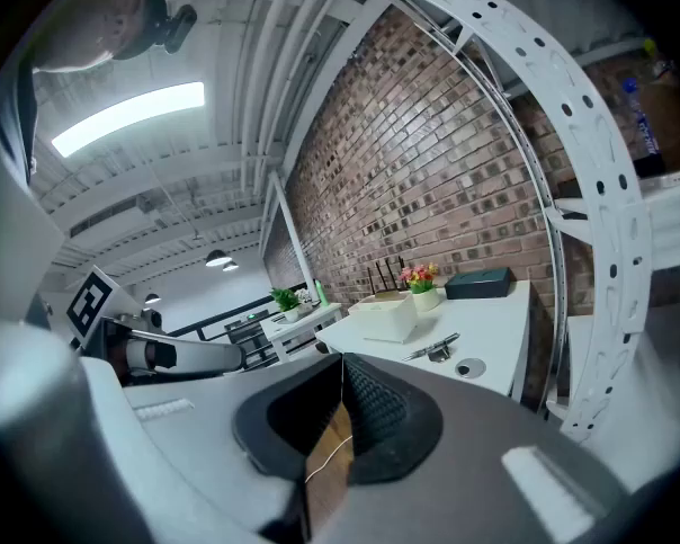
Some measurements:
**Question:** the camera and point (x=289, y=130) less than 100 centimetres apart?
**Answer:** no

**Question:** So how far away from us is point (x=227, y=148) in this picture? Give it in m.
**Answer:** approximately 1.592 metres

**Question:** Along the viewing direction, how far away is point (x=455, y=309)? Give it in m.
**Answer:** approximately 0.540 metres

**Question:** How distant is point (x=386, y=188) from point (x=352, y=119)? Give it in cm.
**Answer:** approximately 53.8 centimetres

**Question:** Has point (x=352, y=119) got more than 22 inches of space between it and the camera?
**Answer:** yes

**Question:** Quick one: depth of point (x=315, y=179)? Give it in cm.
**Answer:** approximately 146.8 centimetres

